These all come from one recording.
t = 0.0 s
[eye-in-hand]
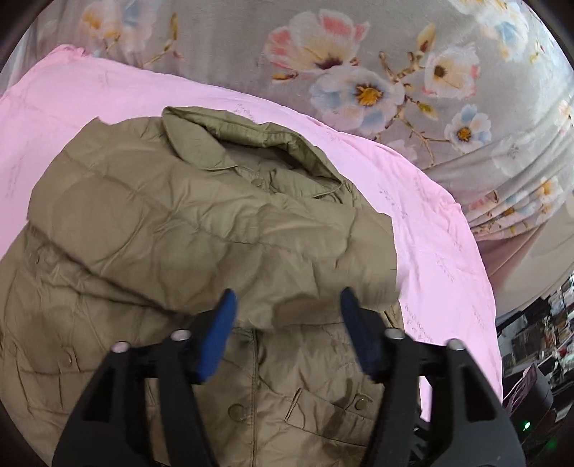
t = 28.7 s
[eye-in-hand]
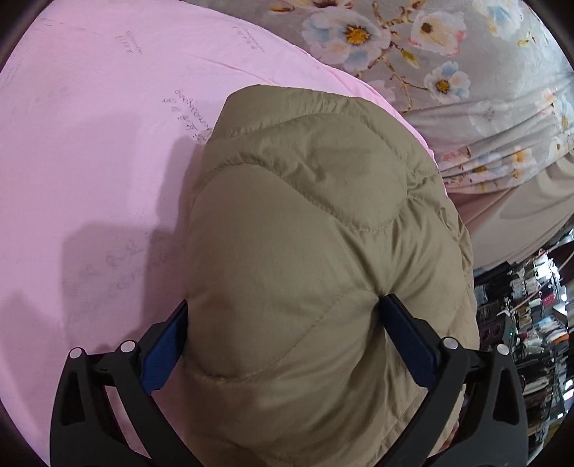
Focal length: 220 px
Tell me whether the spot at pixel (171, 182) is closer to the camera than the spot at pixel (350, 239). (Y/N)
N
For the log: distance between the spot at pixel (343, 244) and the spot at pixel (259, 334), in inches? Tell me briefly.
Roughly 2.0 inches in a straight line.
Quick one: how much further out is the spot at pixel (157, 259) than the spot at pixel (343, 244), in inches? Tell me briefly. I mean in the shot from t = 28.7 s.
Around 1.2 inches deeper.
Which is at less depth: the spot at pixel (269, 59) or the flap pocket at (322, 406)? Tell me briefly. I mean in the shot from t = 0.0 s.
The flap pocket at (322, 406).
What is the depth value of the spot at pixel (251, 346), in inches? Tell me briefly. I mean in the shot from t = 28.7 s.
Somewhere near 2.9 inches.
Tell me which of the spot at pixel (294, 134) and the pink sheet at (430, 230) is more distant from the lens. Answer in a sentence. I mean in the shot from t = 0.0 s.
That's the pink sheet at (430, 230).
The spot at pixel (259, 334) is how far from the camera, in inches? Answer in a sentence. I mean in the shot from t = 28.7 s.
Its depth is about 3.0 inches.
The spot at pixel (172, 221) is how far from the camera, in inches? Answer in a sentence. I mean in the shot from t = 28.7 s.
The spot at pixel (172, 221) sits about 5.6 inches away.
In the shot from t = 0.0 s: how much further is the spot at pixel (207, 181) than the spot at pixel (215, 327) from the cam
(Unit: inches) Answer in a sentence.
That's about 6.3 inches.
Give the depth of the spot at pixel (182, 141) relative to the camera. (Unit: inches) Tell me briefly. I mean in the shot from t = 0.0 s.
Maybe 9.3 inches.
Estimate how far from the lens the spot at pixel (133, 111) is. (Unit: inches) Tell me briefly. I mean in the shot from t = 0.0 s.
Looks like 10.7 inches.
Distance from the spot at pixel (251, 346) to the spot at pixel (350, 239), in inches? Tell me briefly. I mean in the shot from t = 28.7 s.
Close to 2.4 inches.
